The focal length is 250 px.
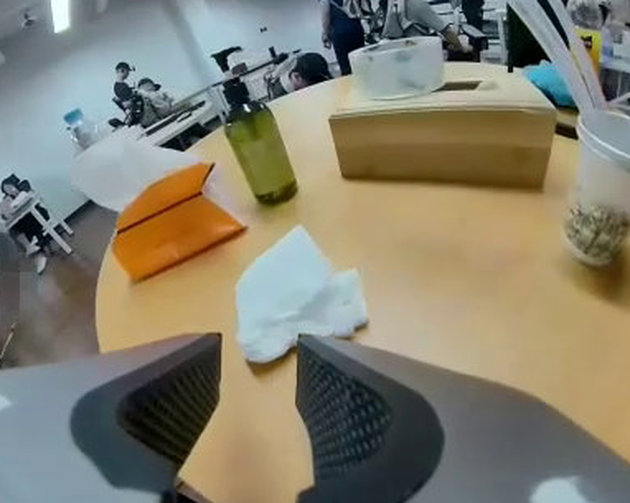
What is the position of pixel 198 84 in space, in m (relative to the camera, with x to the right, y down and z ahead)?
(-1.922, -2.886, 3.393)

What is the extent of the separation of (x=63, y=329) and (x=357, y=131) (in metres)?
2.286

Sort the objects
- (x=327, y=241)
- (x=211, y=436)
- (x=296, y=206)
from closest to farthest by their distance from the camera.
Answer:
(x=211, y=436), (x=327, y=241), (x=296, y=206)

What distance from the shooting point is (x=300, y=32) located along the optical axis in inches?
154.14

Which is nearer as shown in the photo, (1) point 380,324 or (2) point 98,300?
(1) point 380,324

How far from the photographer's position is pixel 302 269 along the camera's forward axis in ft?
0.607

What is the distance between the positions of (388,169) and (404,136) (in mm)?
46

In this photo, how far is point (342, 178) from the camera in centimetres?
31.4

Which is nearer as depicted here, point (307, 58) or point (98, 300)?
point (98, 300)

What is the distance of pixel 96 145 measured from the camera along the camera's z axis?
172 millimetres

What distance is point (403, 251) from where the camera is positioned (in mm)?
218

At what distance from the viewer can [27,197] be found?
1.603m

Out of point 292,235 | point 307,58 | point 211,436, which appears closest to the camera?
point 211,436

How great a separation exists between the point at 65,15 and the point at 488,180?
13.593 feet

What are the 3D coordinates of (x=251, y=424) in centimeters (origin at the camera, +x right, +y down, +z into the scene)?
(-3.6, 11.5, 14.6)

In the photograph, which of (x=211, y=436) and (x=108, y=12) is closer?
(x=211, y=436)

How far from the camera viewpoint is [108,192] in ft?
0.676

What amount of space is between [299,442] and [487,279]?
169 millimetres

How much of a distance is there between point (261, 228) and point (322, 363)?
21.4 cm

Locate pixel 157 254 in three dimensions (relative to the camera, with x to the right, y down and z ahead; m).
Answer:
(-0.184, 0.008, 0.258)

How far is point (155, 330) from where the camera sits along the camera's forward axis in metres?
0.211

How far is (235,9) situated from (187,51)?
4.261ft

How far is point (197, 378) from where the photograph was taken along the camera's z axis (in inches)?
3.49
